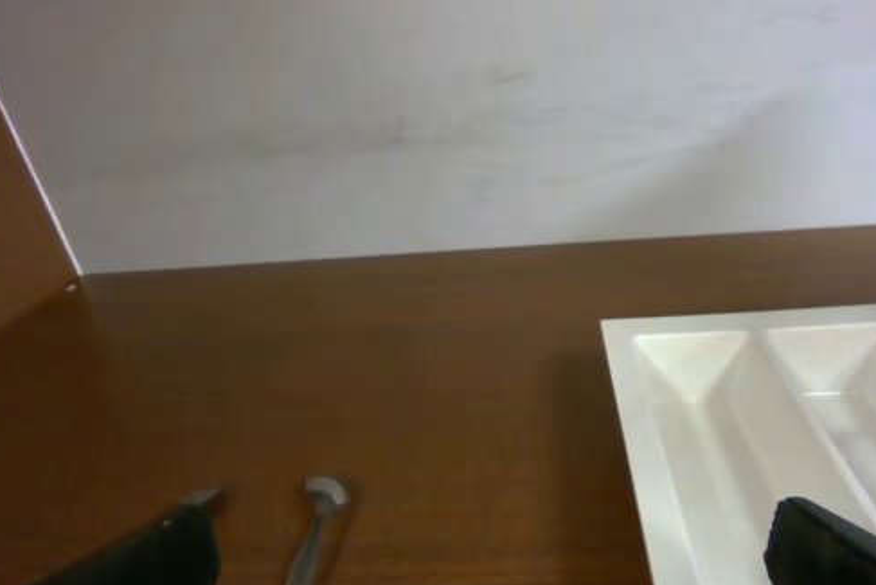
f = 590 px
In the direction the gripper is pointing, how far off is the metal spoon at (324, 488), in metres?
Around 0.191 metres
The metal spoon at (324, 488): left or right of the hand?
Left
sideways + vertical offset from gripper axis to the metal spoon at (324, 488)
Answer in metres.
Left: 0.100 metres, then down: 0.161 metres
